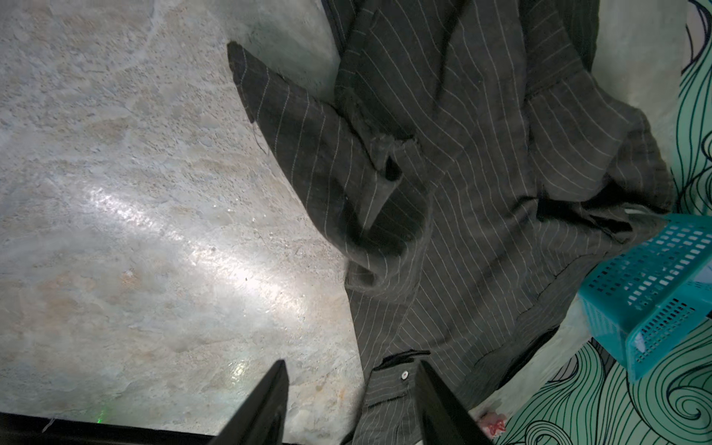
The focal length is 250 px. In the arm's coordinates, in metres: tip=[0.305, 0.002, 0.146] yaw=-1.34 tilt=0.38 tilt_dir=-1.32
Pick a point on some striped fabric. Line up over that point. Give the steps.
Striped fabric: at (471, 172)
Where the gripper would land: (287, 221)
Offset right in the image ≈ 0.195 m
Offset up in the image ≈ 0.020 m
Image right, in the arm's axes = (cos(yaw), sin(yaw)) = (cos(-1.34), sin(-1.34)) = (0.229, -0.973)
Image up, in the arm's axes = (-sin(yaw), cos(yaw)) = (0.973, 0.229)
Move = offset right · image right + offset up · image up = 0.195 · (0.229, -0.973) + 0.020 · (0.973, 0.229) = (0.064, -0.185) m
Target = tip + move = (0.305, 0.002) + (0.064, -0.185) = (0.369, -0.183) m
Distance to move = √(0.064² + (-0.185)²) = 0.196 m
Lined up before the move (within 0.02 m)? 0.196 ≥ 0.02, so no
